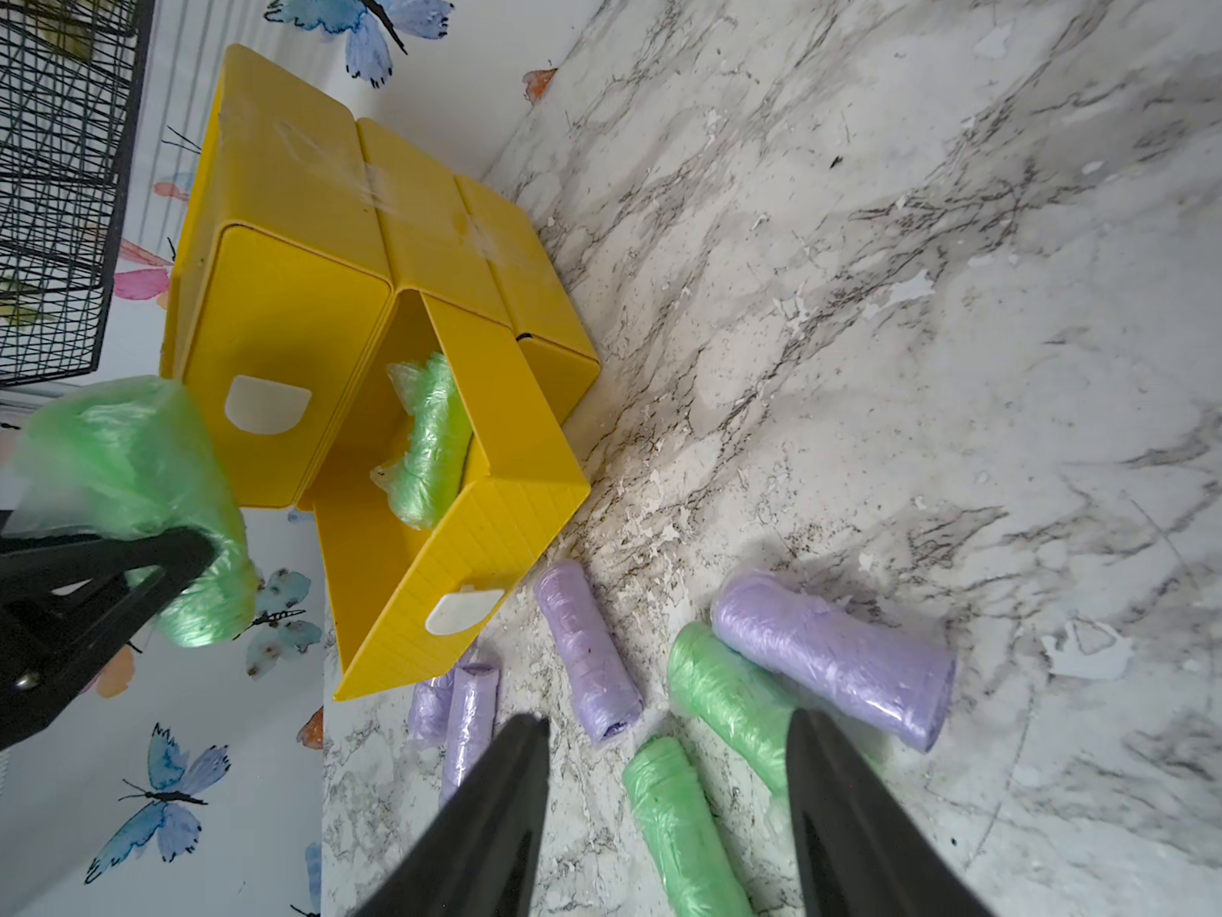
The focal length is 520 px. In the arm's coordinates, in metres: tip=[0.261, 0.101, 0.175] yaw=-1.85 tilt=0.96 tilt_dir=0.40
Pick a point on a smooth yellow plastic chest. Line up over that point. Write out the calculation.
Smooth yellow plastic chest: pixel (284, 232)
Spot straight below the gripper: (910, 662)
Offset right in the image ≈ -0.206 m
Offset up in the image ≈ 0.174 m
Image right, in the arm's axes = (cos(yaw), sin(yaw)) = (cos(-1.85), sin(-1.85)) = (-0.276, -0.961)
Image up, in the arm's axes = (-sin(yaw), cos(yaw)) = (0.961, -0.276)
Move = offset right × image right + offset up × image up = -0.206 × (-0.276, -0.961) + 0.174 × (0.961, -0.276) = (0.224, 0.150) m
New position = tip + move = (0.261, 0.101) + (0.224, 0.150) = (0.485, 0.251) m
Length of the move = √(0.224² + 0.150²) = 0.270 m
Already lined up (within 0.02 m)? 0.270 ≥ 0.02, so no
